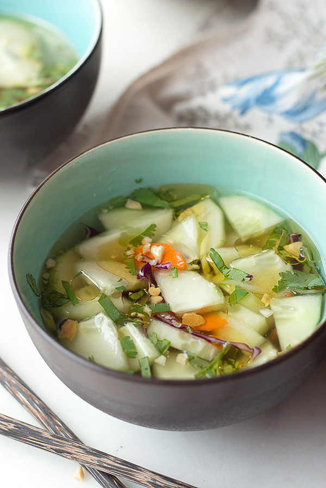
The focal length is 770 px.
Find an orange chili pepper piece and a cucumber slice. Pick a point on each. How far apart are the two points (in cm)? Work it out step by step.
Orange chili pepper piece: pixel (165, 257), depth ≈ 30.6 cm
Cucumber slice: pixel (137, 219), depth ≈ 32.4 cm
Difference across the image ≈ 2.0 cm
Depth difference = 32.4 − 30.6 = 1.8 cm
Total distance = √(difference across the image² + depth difference²) = √(2.0² + 1.8²) = 2.7 cm
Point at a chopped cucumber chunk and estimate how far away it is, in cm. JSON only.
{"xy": [182, 340], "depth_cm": 27.6}
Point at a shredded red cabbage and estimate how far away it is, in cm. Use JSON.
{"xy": [205, 337], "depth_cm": 27.6}
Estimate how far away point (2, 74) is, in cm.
38.2
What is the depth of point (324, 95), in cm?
36.4
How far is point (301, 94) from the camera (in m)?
0.369
